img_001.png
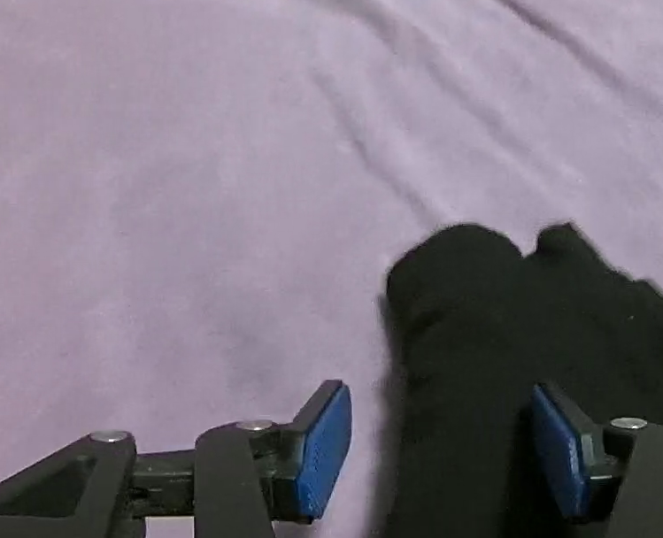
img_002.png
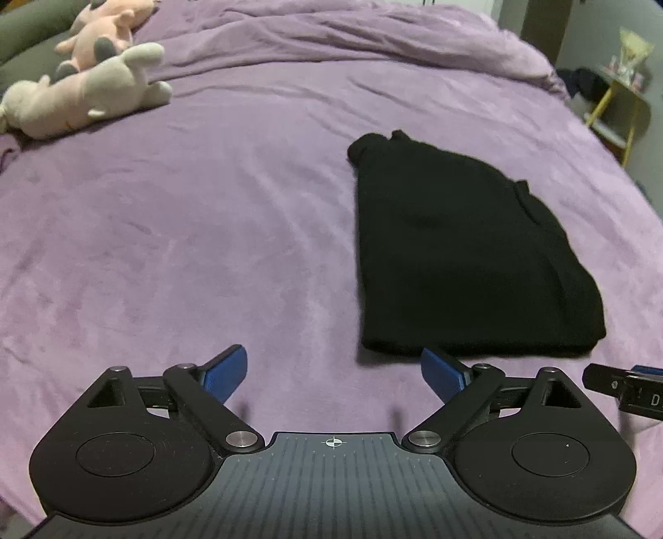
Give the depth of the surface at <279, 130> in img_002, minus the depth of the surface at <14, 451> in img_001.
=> 23.0 cm
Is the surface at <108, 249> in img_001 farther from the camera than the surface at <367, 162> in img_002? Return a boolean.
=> False
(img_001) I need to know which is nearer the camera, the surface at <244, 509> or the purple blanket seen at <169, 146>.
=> The surface at <244, 509>
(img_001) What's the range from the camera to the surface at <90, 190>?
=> 25.7 cm
